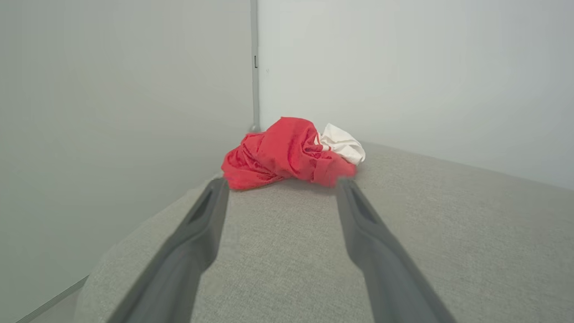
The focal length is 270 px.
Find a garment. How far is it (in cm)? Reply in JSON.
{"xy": [277, 154], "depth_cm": 36.3}
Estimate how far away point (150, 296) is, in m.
0.061
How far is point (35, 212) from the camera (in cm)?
45.6
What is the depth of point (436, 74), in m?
0.634
